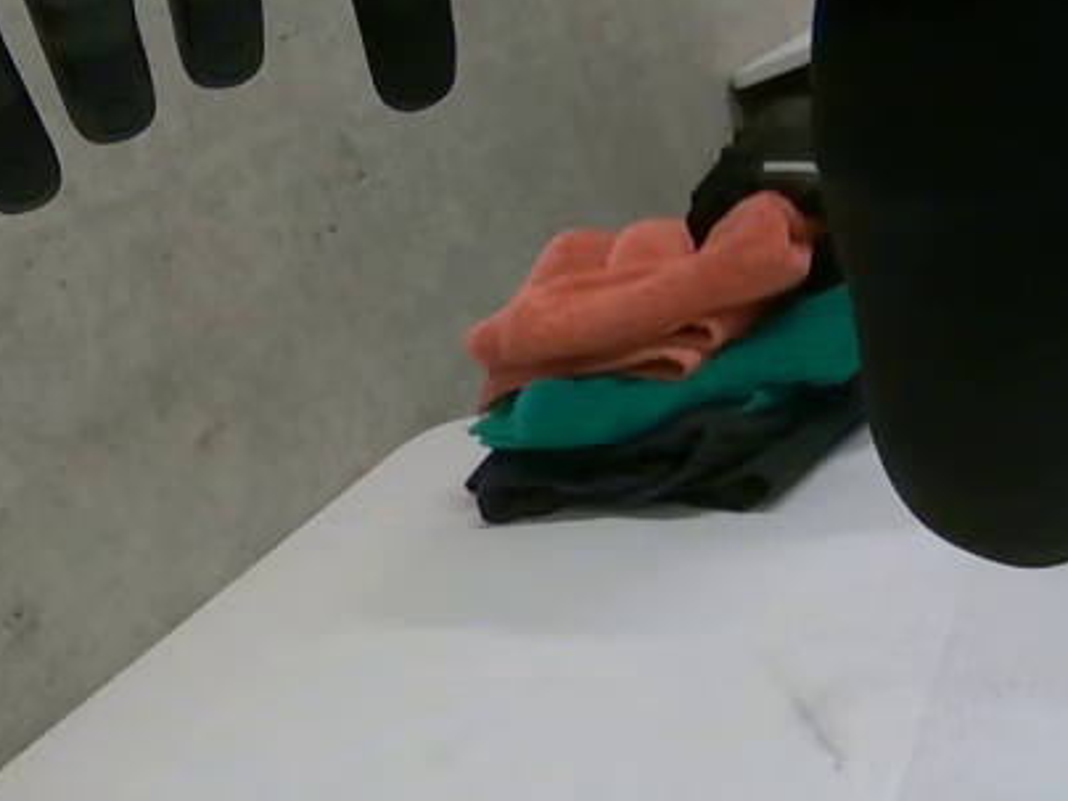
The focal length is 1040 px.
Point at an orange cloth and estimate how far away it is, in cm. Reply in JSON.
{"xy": [646, 297], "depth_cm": 56.2}
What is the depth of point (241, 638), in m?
0.70
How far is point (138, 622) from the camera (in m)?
0.76
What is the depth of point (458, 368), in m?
1.07
